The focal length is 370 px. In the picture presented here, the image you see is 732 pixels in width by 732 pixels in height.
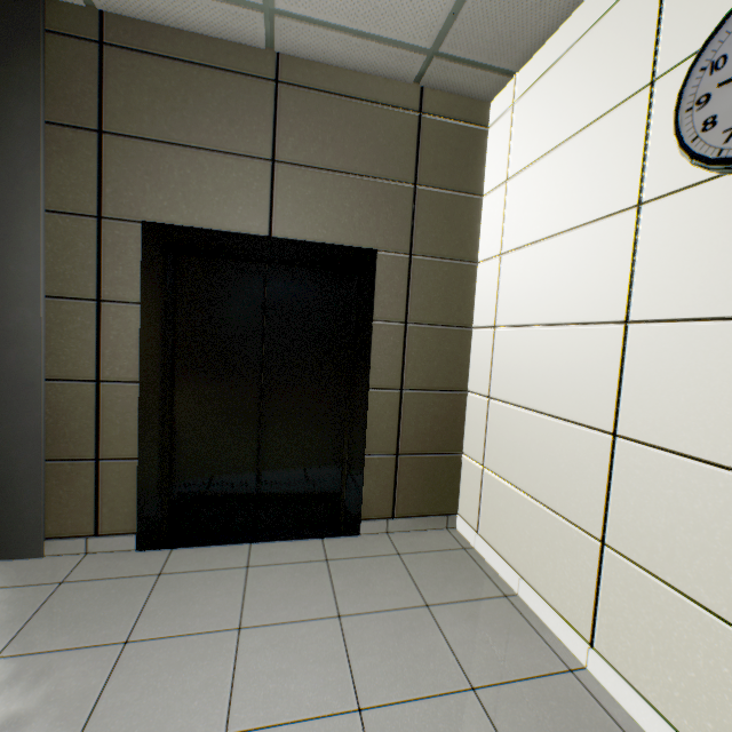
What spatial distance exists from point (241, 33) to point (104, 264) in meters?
1.65

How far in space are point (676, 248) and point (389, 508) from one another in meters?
2.33

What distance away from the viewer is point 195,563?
231 cm

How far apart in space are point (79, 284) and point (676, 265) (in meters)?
3.05

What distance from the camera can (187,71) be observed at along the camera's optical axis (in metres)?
2.27

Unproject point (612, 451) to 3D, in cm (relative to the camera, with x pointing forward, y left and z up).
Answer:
(164, -110, -38)

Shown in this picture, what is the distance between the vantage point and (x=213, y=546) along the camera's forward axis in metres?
2.50

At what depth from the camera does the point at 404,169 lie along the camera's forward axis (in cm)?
263

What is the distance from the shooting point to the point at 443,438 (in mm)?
2881

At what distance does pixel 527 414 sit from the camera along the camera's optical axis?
220 cm

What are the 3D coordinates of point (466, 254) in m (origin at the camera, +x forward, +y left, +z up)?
(2.80, -0.77, 0.85)

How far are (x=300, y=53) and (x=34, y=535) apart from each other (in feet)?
11.4

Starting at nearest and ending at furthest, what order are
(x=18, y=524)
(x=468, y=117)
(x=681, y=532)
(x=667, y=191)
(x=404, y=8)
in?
(x=681, y=532)
(x=667, y=191)
(x=404, y=8)
(x=18, y=524)
(x=468, y=117)

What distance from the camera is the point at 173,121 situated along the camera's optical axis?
89.4 inches

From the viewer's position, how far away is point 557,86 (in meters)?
2.07

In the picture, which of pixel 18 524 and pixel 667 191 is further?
pixel 18 524

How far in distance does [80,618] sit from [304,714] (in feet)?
4.11

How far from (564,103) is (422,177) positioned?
0.95 meters

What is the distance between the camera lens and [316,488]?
2.79 m

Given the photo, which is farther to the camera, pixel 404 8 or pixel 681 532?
pixel 404 8

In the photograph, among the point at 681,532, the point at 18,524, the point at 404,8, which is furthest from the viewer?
the point at 18,524

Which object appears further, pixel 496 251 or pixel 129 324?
pixel 496 251

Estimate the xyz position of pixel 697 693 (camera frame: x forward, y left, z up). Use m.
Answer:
(1.28, -1.16, -1.15)
